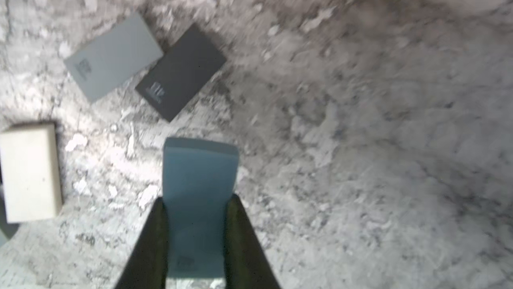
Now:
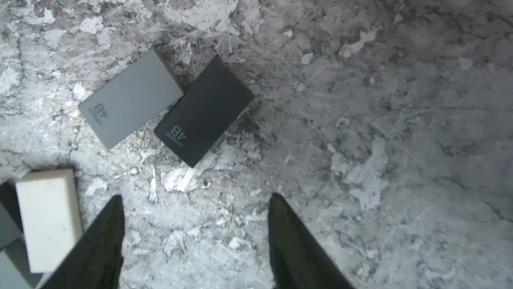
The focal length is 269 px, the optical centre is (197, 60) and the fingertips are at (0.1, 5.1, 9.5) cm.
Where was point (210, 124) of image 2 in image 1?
[186, 82]
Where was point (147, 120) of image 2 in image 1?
[128, 77]
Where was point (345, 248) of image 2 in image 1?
[301, 201]
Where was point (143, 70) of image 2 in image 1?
[128, 30]
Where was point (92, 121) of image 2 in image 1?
[77, 76]
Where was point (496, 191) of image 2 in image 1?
[425, 151]
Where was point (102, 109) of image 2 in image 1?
[87, 64]
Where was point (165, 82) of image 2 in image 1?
[147, 42]
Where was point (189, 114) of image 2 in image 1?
[168, 74]
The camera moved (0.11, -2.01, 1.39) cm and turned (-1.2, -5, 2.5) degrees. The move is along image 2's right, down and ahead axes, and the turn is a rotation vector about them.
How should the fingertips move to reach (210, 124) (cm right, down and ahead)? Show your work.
Match in image 1: (186, 82)
Lens distortion: small
With the camera's turn undone = (186, 82) rotated by (1.2, 5, -2.5) degrees = (210, 76)
Parallax in y = 76 - 124 = -48 px
Pixels from centre = 76 - 60 = 16 px
Depth = (focal length * move down - pixels from centre * move ahead) / parallax = (269 * (-2.01) - 16 * 1.39) / (-48) = (-540.69 - 22.24) / (-48) = -562.93 / (-48) = 11.7 cm
Right of the camera ~ 0.5 cm
Down from the camera ~ 2.6 cm
Offset = (right, down, depth) - fingertips = (0.5, 2.6, 11.7) - (0.1, 5.1, 9.5) = (0.4, -2.5, 2.2) cm
Between the fingers? no
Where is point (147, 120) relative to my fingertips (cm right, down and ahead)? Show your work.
Match in image 1: (128, 77)
Lens distortion: small
With the camera's turn undone = (128, 77) rotated by (1.2, 5, -2.5) degrees = (153, 74)
Parallax in y = 74 - 120 = -46 px
Pixels from centre = 74 - 60 = 14 px
Depth = (focal length * move down - pixels from centre * move ahead) / parallax = (269 * (-2.01) - 14 * 1.39) / (-46) = (-540.69 - 19.46) / (-46) = -560.15 / (-46) = 12.2 cm
Right of the camera ~ -2.3 cm
Down from the camera ~ 2.5 cm
Offset = (right, down, depth) - fingertips = (-2.3, 2.5, 12.2) - (0.1, 5.1, 9.5) = (-2.4, -2.6, 2.7) cm
Between the fingers? no
